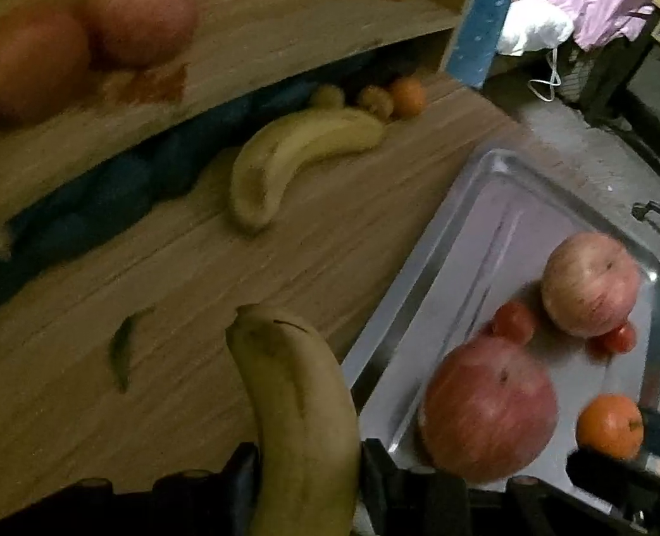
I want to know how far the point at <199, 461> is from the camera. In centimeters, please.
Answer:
19.8cm
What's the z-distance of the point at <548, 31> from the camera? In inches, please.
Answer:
58.9in
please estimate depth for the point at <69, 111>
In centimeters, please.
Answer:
21.7cm
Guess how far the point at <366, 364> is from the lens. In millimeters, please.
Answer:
227mm
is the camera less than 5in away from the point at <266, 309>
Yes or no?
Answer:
No
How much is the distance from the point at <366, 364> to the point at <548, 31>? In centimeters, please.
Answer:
179.9cm
